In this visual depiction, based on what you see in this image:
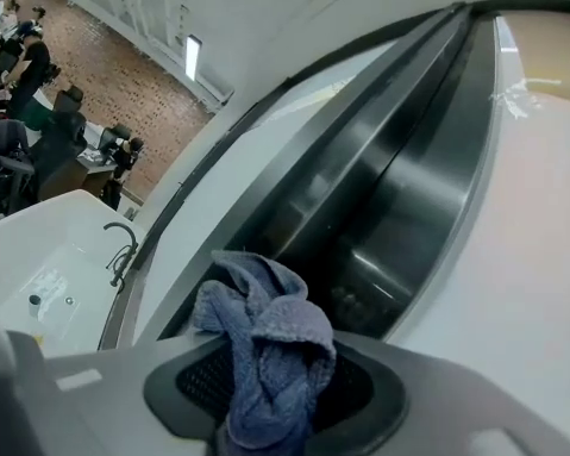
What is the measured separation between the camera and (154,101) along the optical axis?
2533 millimetres

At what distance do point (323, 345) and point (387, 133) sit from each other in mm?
174

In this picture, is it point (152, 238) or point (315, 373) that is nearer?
point (315, 373)

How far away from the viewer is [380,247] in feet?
0.380

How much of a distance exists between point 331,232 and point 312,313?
7.3 cm

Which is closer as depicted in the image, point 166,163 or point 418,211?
point 418,211

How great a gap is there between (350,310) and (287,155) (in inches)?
6.41

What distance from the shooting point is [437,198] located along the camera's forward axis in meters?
0.107

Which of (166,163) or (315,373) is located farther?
(166,163)

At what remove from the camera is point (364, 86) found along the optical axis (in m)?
0.183

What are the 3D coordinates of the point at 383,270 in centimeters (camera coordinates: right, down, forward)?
(6.4, 2.7, 10.6)

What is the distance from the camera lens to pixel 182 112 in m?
2.826

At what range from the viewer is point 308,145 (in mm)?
171

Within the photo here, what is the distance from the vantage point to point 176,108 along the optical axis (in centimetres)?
275.5

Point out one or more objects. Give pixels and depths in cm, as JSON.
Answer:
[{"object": "cloth", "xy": [271, 357], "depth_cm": 7.4}]

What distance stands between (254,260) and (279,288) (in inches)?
0.90

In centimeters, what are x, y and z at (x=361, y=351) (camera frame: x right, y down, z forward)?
(3.5, 5.6, 6.8)

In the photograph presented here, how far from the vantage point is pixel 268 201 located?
0.164 m
